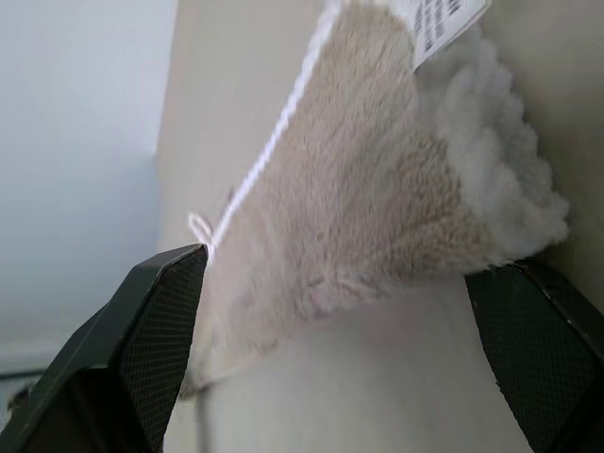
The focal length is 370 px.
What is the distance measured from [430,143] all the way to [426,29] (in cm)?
3.0

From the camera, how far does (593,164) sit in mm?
72

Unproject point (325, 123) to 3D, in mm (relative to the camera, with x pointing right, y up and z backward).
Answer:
(9, 32, -117)

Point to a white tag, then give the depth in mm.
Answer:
[444,24], 84 mm

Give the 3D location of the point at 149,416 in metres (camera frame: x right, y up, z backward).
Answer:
(-0.026, -0.033, -0.065)

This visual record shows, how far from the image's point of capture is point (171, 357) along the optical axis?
75 mm

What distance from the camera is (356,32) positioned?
0.11 meters

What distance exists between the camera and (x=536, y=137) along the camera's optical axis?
74 mm

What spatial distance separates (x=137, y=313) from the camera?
6.3 centimetres

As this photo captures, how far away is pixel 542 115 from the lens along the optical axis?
0.08 m

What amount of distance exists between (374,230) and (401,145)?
0.02 meters

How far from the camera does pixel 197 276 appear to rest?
94 mm

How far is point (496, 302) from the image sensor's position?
74mm

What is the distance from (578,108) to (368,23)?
5.7 cm

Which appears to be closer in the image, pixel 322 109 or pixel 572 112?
pixel 572 112

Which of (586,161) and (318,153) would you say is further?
(318,153)

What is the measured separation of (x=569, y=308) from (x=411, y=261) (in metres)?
0.03
